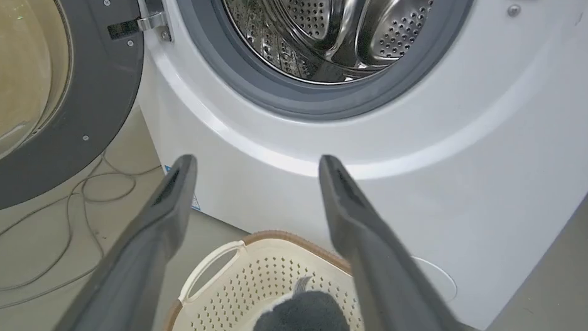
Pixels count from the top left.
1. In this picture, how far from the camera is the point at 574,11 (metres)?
0.236
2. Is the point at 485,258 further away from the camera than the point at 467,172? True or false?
True.
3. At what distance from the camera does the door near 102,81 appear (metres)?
0.382
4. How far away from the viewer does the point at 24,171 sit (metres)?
0.372
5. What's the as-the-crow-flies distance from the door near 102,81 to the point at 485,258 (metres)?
0.539
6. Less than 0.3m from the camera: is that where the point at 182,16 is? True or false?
False.
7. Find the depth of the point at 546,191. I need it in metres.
0.322
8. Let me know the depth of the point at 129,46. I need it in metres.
0.388
